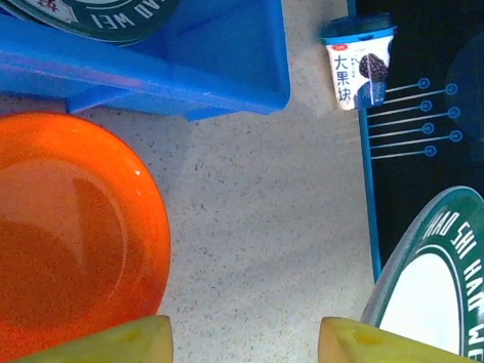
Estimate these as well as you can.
**If the orange plate at pixel (40, 228) were nudged toward the picture's centre line, which way would it travel, left or right?**
right

**If I poke the orange plate at pixel (40, 228) on its right side, will it slide toward the centre of the photo?**
no

